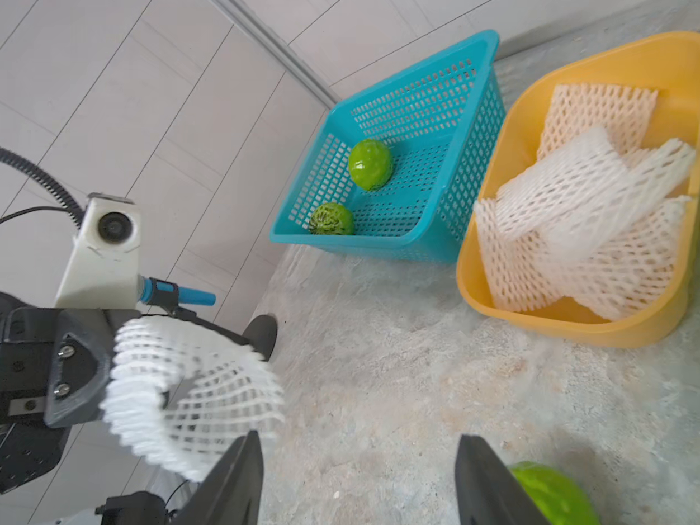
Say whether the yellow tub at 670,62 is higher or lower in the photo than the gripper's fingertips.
higher
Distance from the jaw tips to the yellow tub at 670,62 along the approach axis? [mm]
280 millimetres
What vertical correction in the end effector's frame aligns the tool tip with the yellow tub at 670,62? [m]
up: 0.070 metres
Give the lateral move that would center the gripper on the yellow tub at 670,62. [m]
right: 0.258 metres
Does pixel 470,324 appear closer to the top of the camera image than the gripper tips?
yes
